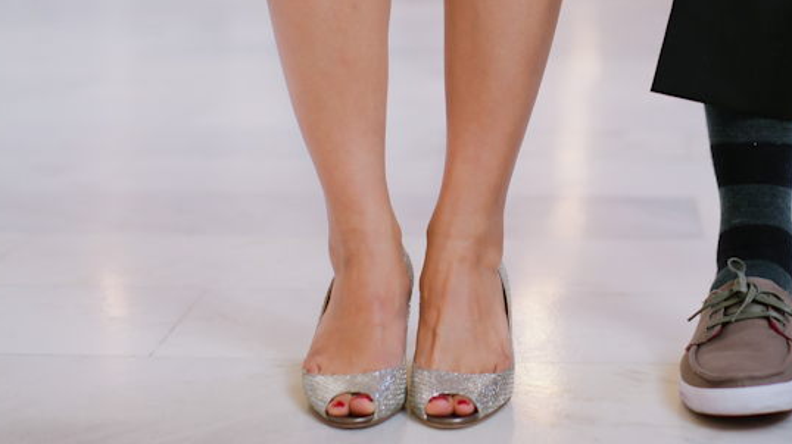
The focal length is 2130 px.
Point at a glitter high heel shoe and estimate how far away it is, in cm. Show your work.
Position in the image: (359, 382)
Opposite edges: (336, 425), (414, 268)
Apparent span = sqrt((414 - 336)^2 + (425 - 268)^2) = 175 px
Actual span ≈ 14.4 cm
Distance = focal length * actual span / apparent span = 2130 * 14.4 / 175 = 175.3 cm
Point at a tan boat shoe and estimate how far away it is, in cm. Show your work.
Position in the image: (744, 350)
Opposite edges: (726, 415), (763, 278)
Apparent span = sqrt((763 - 726)^2 + (415 - 278)^2) = 142 px
Actual span ≈ 11.7 cm
Distance = focal length * actual span / apparent span = 2130 * 11.7 / 142 = 175.5 cm
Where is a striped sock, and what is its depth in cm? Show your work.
Position in the image: (754, 193)
Opposite edges: (745, 113), (763, 277)
Apparent span = sqrt((763 - 745)^2 + (277 - 113)^2) = 165 px
Actual span ≈ 14.4 cm
Distance = focal length * actual span / apparent span = 2130 * 14.4 / 165 = 185.9 cm
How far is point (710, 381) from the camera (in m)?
1.746
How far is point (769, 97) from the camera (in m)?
1.830
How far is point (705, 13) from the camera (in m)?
1.807
